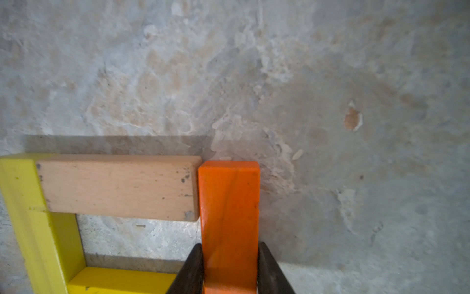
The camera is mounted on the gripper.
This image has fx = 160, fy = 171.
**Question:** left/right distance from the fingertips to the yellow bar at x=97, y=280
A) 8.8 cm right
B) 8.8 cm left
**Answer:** B) 8.8 cm left

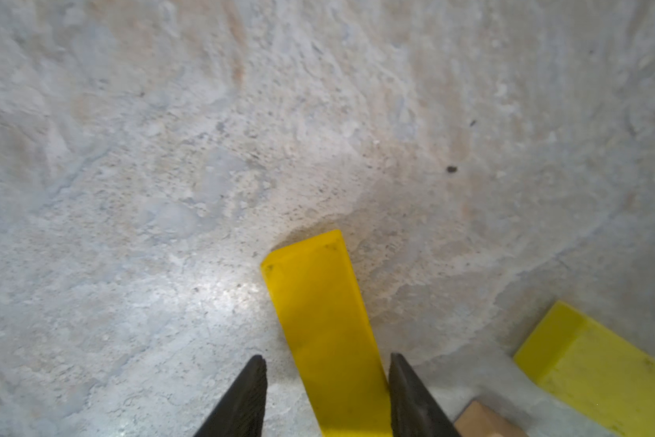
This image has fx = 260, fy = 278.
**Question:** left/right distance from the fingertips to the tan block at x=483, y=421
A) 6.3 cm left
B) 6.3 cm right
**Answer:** B) 6.3 cm right

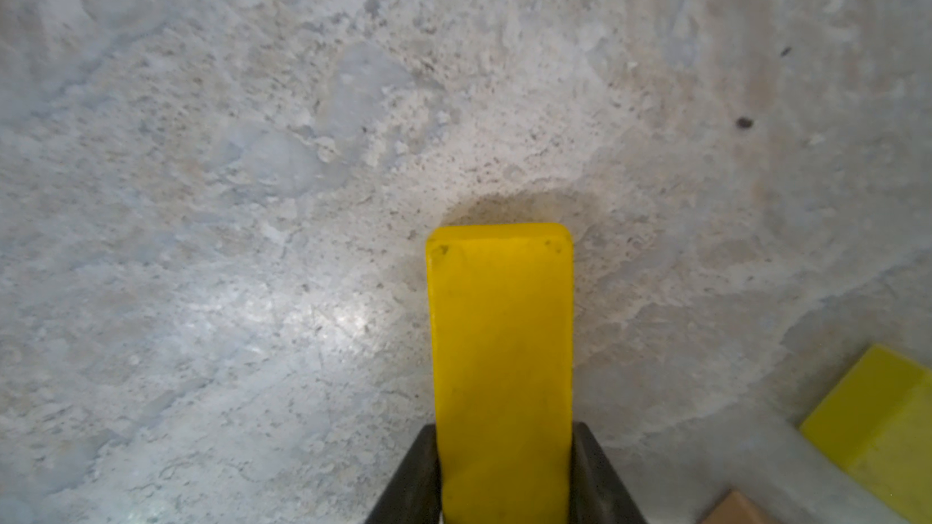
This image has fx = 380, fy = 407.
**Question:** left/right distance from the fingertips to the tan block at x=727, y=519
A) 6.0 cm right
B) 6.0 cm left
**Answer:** A) 6.0 cm right

